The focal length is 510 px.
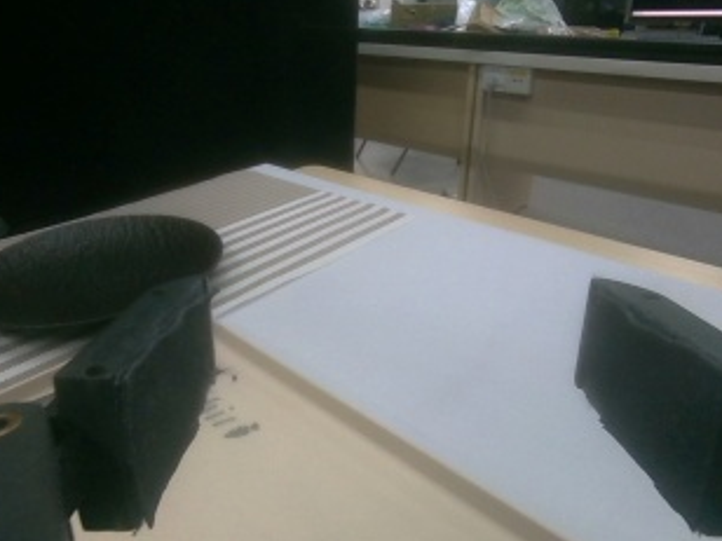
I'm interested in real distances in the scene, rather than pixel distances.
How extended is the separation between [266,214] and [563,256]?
0.311m

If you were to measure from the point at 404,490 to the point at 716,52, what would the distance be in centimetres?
91.9

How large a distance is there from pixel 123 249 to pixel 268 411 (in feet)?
0.846

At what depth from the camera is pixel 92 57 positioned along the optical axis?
2.018ft

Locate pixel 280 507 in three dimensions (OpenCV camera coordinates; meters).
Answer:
(-0.039, 0.115, 0.245)

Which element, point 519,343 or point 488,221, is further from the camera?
point 488,221

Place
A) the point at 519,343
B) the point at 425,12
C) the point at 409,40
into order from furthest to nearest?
1. the point at 425,12
2. the point at 409,40
3. the point at 519,343

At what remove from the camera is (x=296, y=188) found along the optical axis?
2.069 ft

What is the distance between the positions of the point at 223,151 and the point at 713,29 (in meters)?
1.336

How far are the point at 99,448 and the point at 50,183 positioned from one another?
672 mm

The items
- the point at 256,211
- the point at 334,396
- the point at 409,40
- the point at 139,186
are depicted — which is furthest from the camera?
the point at 409,40

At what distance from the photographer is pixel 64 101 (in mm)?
605

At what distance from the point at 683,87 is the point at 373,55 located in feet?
2.210

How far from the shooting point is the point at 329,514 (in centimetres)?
24.3

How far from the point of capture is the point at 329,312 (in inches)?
15.74

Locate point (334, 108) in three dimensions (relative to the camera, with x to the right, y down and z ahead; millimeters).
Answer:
(-52, -309, 971)

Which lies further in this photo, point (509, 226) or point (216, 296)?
point (509, 226)

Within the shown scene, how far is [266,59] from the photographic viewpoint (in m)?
0.815

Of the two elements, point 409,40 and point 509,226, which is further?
point 409,40

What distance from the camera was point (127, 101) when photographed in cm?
66.3

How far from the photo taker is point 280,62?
83.9 cm

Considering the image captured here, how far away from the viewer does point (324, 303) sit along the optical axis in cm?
41.1

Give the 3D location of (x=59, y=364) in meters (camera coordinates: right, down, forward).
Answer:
(-0.202, 0.063, 0.334)
